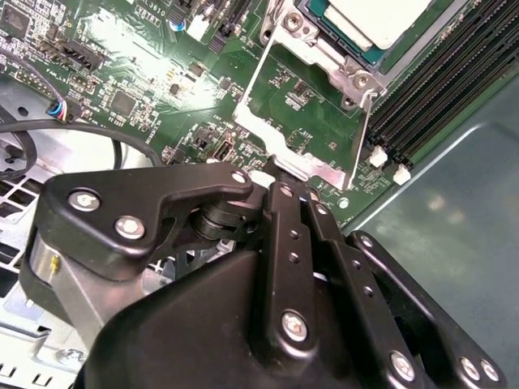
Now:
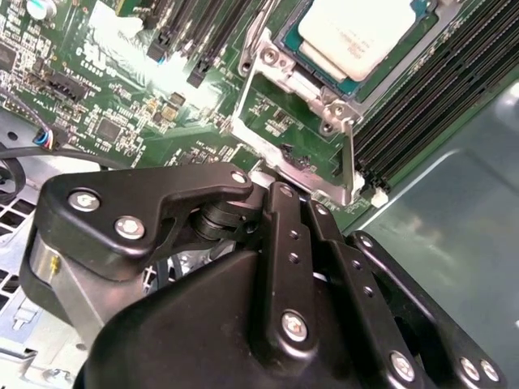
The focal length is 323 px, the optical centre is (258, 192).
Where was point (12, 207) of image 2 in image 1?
[22, 185]
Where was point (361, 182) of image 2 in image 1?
[383, 158]
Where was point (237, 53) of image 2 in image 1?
[258, 19]
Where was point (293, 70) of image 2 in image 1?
[316, 37]
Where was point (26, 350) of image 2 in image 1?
[39, 328]
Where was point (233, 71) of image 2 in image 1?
[254, 40]
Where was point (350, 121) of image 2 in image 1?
[373, 94]
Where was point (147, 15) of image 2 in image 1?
out of view
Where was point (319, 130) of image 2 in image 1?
[340, 103]
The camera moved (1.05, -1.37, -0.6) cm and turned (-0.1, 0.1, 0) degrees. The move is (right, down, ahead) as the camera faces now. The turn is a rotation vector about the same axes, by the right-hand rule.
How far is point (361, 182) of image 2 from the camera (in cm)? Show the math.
Same point in image 1: (383, 158)
Lens distortion: small
Corrected for the turn = (383, 158) rotated by (0.1, -0.1, 0) degrees = (382, 157)
Shift in y = 157 - 182 = -25 px
Pixels from centre = 157 - 192 = -35 px
Depth = (focal length * move down - pixels from centre * move ahead) / shift = (323 * (-1.37) - (-35) * (-0.6)) / (-25) = (-442.51 - 21) / (-25) = -463.51 / (-25) = 18.5 cm
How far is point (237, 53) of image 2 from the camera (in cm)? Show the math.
Same point in image 1: (258, 19)
Lens distortion: small
Corrected for the turn = (258, 19) rotated by (0.1, -0.1, 0) degrees = (257, 18)
Shift in y = 18 - 53 = -35 px
Pixels from centre = 18 - 192 = -174 px
Depth = (focal length * move down - pixels from centre * move ahead) / shift = (323 * (-1.37) - (-174) * (-0.6)) / (-35) = (-442.51 - 104.4) / (-35) = -546.91 / (-35) = 15.6 cm
